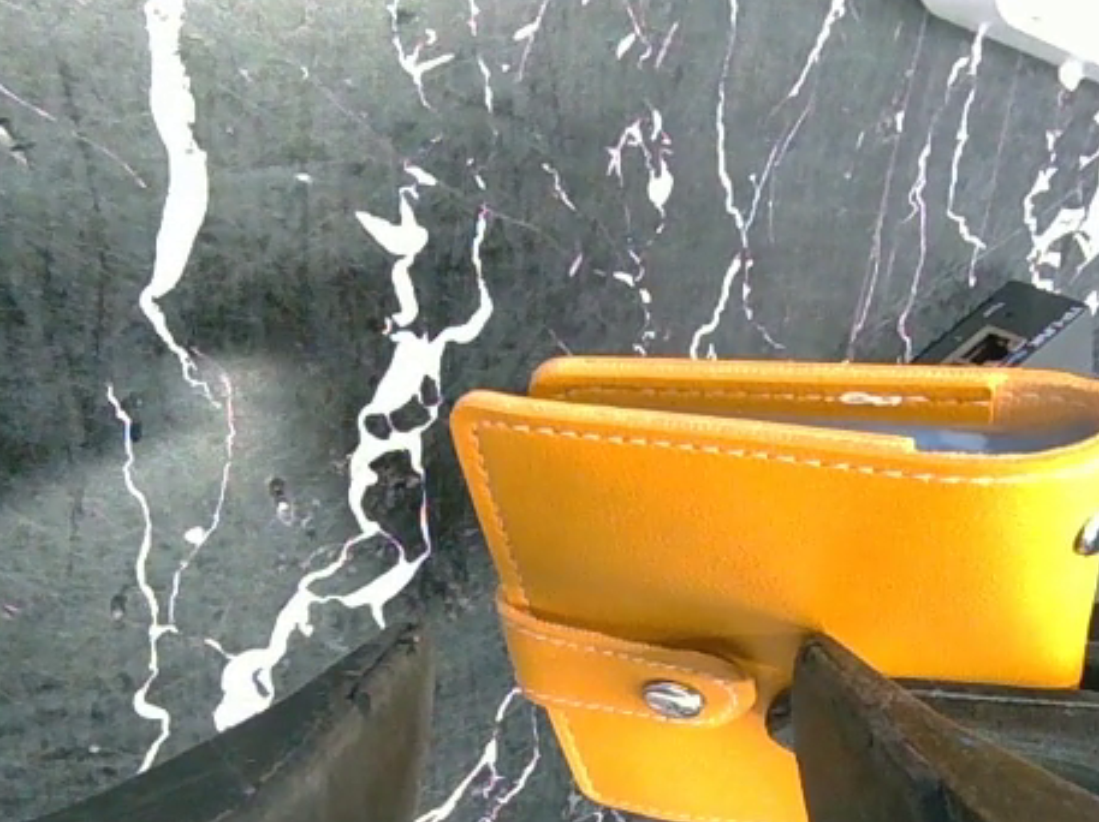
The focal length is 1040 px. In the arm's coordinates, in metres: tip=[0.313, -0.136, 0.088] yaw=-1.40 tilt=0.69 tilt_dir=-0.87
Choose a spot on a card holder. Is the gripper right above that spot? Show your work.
Card holder: at (729, 505)
Going straight down, the gripper lands at: (574, 621)
Offset right in the picture ≈ 0.009 m
Offset up in the picture ≈ 0.028 m
Picture right, in the arm's axes = (cos(yaw), sin(yaw)) = (cos(-1.40), sin(-1.40)) = (0.170, -0.985)
Picture up, in the arm's axes = (-sin(yaw), cos(yaw)) = (0.985, 0.170)
Move = offset right × picture right + offset up × picture up = 0.009 × (0.170, -0.985) + 0.028 × (0.985, 0.170) = (0.029, -0.004) m
New position = tip + move = (0.313, -0.136) + (0.029, -0.004) = (0.342, -0.140) m
Distance to move = √(0.029² + (-0.004)²) = 0.029 m
Lined up (within 0.02 m)? 0.029 ≥ 0.02, so no
